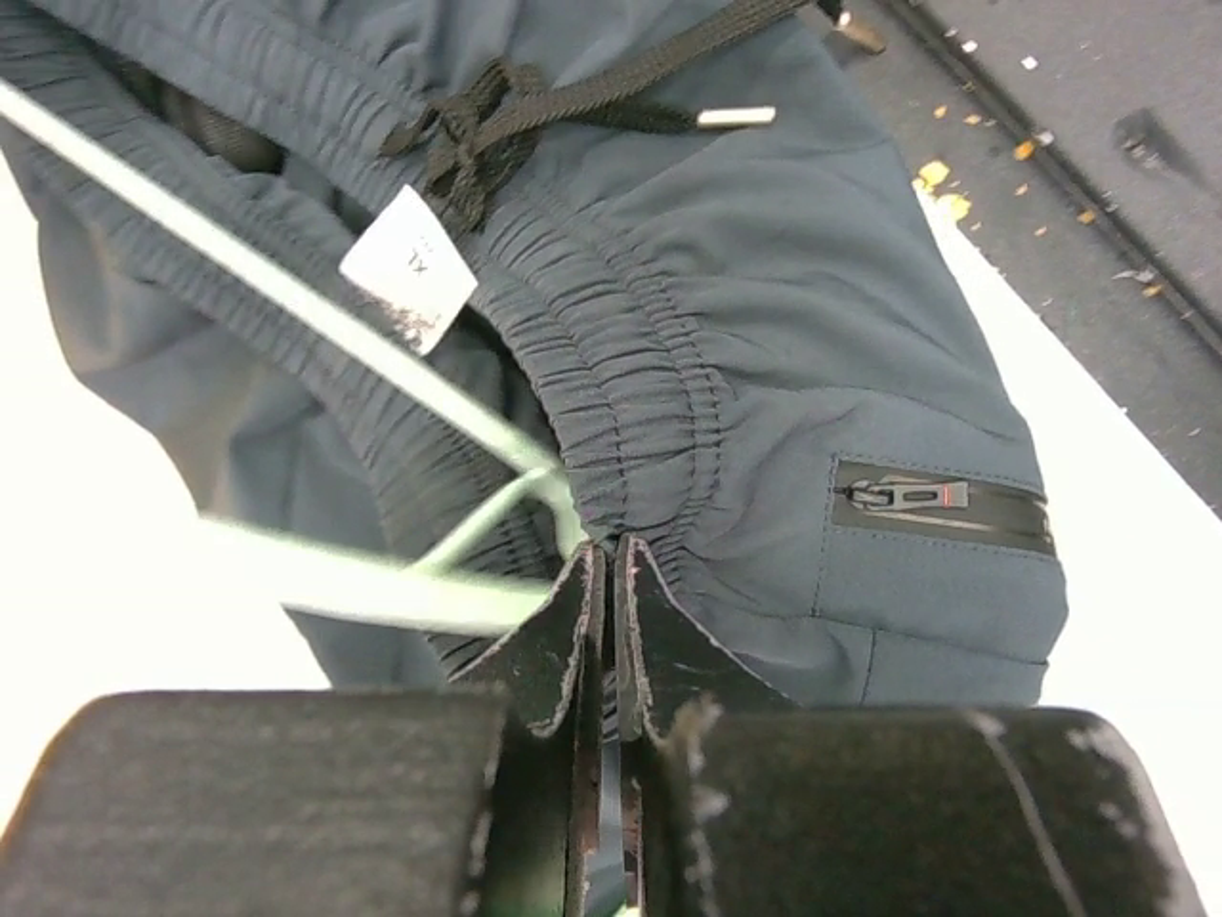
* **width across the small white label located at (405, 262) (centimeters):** 3.8
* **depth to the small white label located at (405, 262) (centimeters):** 21.4
